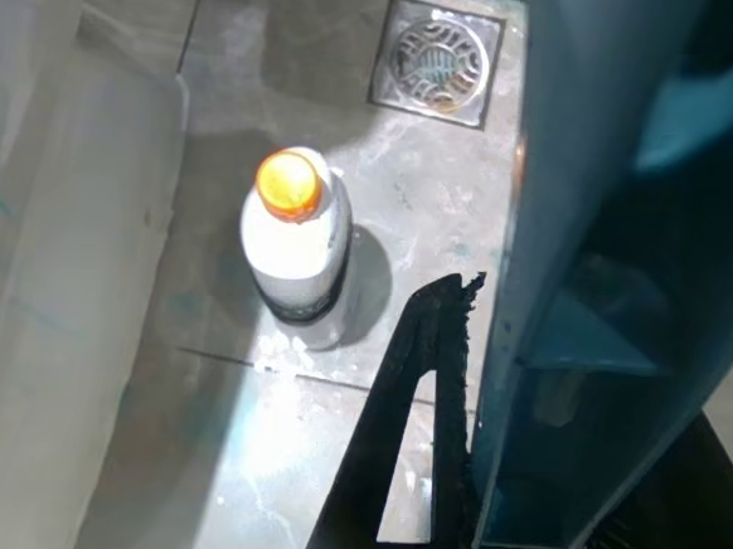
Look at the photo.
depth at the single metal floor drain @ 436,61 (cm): 72.8
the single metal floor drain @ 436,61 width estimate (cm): 10.4
